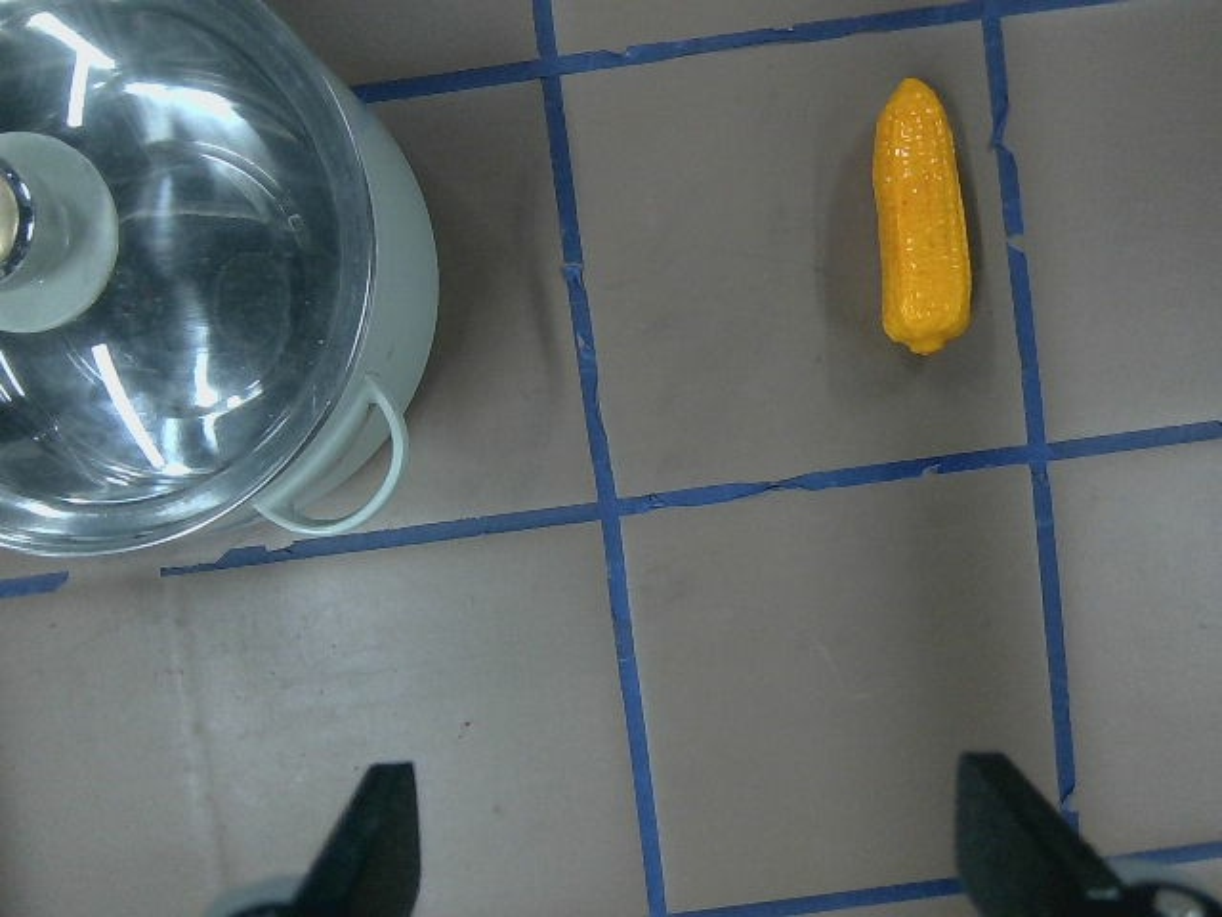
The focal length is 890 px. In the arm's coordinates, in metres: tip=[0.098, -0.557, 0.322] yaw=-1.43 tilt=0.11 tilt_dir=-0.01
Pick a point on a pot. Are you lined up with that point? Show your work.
Pot: at (218, 256)
Where the gripper would land: (630, 560)
Error right in the picture ~ -0.174 m
Error up in the picture ~ 0.145 m
Picture right, in the arm's axes = (cos(yaw), sin(yaw)) = (cos(-1.43), sin(-1.43)) = (0.140, -0.990)
Picture up, in the arm's axes = (-sin(yaw), cos(yaw)) = (0.990, 0.140)
Move = error right * picture right + error up * picture up = -0.174 * (0.140, -0.990) + 0.145 * (0.990, 0.140) = (0.119, 0.193) m
Target = tip + move = (0.098, -0.557) + (0.119, 0.193) = (0.217, -0.364) m
Length of the move = sqrt(0.119**2 + 0.193**2) = 0.227 m
Lined up (within 0.02 m)? 0.227 >= 0.02, so no
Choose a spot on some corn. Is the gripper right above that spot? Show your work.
Corn: at (923, 230)
Where the gripper would land: (630, 560)
Error right in the picture ~ 0.148 m
Error up in the picture ~ 0.166 m
Picture right, in the arm's axes = (cos(yaw), sin(yaw)) = (cos(-1.43), sin(-1.43)) = (0.140, -0.990)
Picture up, in the arm's axes = (-sin(yaw), cos(yaw)) = (0.990, 0.140)
Move = error right * picture right + error up * picture up = 0.148 * (0.140, -0.990) + 0.166 * (0.990, 0.140) = (0.185, -0.123) m
Target = tip + move = (0.098, -0.557) + (0.185, -0.123) = (0.283, -0.680) m
Length of the move = sqrt(0.185**2 + (-0.123)**2) = 0.222 m
Lined up (within 0.02 m)? 0.222 >= 0.02, so no
